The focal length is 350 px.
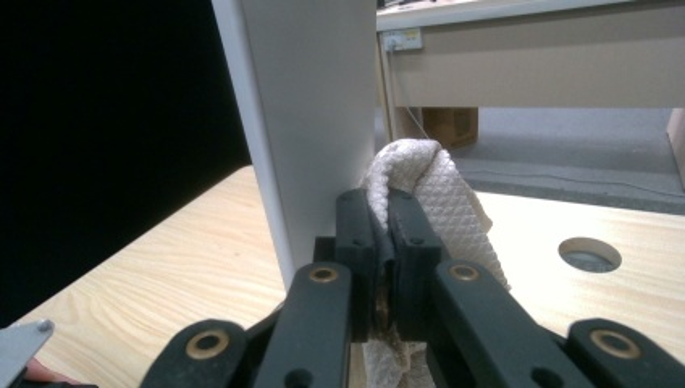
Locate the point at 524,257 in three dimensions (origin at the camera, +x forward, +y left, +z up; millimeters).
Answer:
(345, -180, -63)

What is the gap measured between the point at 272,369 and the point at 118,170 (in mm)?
893

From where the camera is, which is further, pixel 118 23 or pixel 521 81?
pixel 521 81

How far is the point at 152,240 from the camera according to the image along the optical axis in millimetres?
505

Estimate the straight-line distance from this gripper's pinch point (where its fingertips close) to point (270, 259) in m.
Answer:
0.33

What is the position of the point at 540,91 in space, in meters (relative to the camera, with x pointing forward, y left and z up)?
(1.358, -0.771, 0.401)

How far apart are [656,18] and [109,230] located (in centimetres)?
164.4

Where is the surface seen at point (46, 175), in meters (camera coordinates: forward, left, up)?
(0.675, 0.573, 0.037)

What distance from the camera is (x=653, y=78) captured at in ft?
3.85

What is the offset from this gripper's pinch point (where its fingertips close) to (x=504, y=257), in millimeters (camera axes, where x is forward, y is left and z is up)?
(238, -154, -57)

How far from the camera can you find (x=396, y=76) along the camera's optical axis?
161.3 centimetres

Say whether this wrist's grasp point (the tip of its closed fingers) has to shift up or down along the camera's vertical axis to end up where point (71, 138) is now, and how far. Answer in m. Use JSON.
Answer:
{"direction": "up", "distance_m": 0.120}

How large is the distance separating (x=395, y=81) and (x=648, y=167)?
1.14 m

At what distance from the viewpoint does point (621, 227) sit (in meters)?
0.35

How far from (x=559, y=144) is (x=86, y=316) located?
1.99 metres

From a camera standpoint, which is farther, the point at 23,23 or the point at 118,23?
the point at 118,23

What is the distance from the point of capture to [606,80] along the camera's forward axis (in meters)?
1.24

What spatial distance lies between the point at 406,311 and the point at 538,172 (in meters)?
1.76

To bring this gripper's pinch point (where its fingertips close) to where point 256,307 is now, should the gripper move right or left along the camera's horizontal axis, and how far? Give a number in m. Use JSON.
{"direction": "left", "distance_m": 0.096}

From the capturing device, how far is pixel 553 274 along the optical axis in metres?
0.32

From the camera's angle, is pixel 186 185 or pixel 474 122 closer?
pixel 186 185

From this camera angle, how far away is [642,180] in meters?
1.41

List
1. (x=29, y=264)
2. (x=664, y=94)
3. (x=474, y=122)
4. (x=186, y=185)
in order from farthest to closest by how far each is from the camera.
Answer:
(x=474, y=122)
(x=664, y=94)
(x=186, y=185)
(x=29, y=264)

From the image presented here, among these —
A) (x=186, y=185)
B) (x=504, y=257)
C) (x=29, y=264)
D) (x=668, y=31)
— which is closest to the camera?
(x=504, y=257)

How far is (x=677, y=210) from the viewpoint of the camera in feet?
4.01

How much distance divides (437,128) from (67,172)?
163.1 cm

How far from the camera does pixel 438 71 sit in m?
1.51
